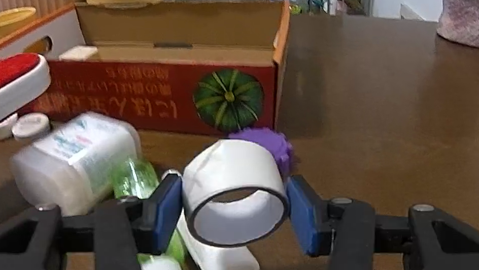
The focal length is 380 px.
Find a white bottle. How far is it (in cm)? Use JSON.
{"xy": [227, 267], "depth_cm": 17.7}
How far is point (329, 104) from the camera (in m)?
0.381
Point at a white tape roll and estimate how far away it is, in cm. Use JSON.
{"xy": [232, 168], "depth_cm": 13.2}
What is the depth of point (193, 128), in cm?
33.1
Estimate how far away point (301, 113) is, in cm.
36.5
